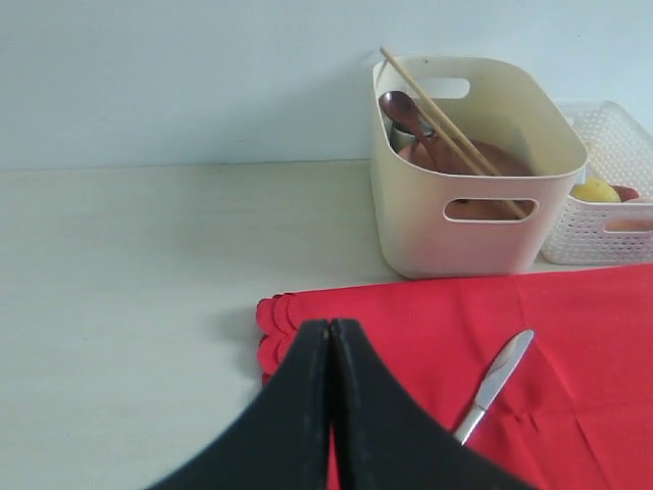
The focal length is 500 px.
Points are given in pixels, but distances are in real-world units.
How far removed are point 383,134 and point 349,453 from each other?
15.77 inches

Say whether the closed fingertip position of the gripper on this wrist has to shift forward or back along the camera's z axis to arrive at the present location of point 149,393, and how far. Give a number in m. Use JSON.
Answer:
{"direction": "forward", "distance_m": 0.286}

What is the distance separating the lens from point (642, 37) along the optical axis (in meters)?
0.610

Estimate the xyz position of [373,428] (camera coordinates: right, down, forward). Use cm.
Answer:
(0.7, 3.0, 7.3)

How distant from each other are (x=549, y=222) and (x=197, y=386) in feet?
1.099

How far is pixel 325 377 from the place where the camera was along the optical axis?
92mm

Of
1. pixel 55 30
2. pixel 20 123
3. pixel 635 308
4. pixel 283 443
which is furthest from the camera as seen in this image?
pixel 20 123

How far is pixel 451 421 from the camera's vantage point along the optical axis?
0.392m

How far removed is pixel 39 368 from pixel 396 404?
16.86 inches

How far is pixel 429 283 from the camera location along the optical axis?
0.475 m

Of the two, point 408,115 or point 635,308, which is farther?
point 408,115

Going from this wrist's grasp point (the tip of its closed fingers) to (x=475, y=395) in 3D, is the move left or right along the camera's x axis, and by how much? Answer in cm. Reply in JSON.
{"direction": "right", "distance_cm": 12.1}

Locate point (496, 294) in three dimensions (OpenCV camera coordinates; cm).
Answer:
(16.2, 6.8, 47.2)

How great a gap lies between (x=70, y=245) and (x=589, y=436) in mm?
506

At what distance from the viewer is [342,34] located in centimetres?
56.2

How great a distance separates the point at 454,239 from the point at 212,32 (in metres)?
0.336

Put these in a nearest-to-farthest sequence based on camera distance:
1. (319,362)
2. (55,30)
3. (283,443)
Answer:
(283,443) < (319,362) < (55,30)

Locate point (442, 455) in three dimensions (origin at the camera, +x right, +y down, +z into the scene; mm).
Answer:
(15, 30, 65)

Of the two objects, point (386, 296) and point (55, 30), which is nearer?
point (386, 296)

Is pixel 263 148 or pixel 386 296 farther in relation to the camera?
pixel 263 148

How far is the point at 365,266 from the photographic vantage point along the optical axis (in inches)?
20.74

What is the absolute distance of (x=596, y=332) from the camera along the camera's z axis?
0.454 m

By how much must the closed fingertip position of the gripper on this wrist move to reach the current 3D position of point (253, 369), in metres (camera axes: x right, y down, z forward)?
(-0.061, 0.093, 0.307)

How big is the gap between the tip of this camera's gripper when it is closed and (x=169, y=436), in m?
0.313

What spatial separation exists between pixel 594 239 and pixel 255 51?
40.8 cm

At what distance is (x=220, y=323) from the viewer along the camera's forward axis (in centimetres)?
46.2

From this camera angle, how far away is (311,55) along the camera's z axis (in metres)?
0.574
